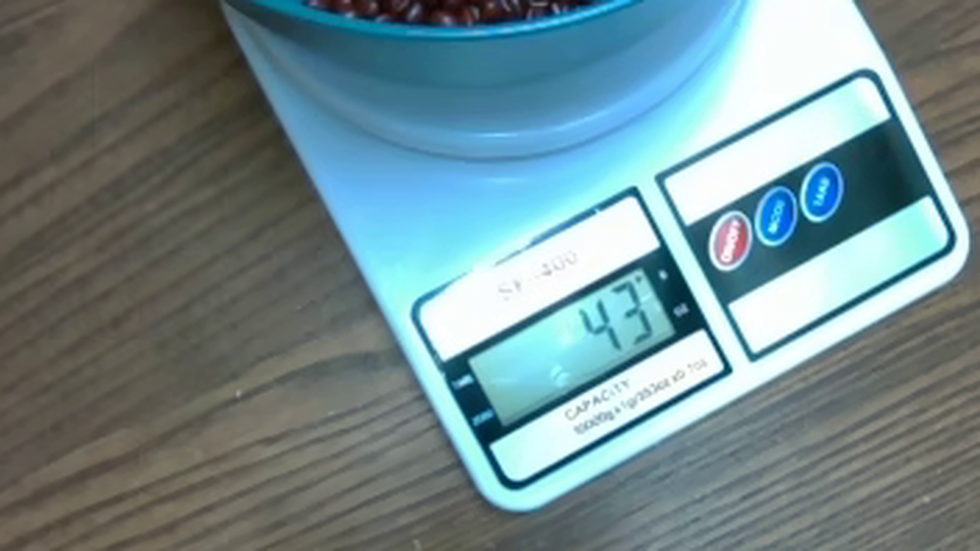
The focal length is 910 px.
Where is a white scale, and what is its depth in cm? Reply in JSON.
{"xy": [630, 226], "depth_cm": 23.6}
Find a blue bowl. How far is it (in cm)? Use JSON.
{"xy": [382, 51], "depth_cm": 16.5}
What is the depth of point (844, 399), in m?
0.258
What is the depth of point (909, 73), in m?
0.266
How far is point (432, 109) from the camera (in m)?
0.216
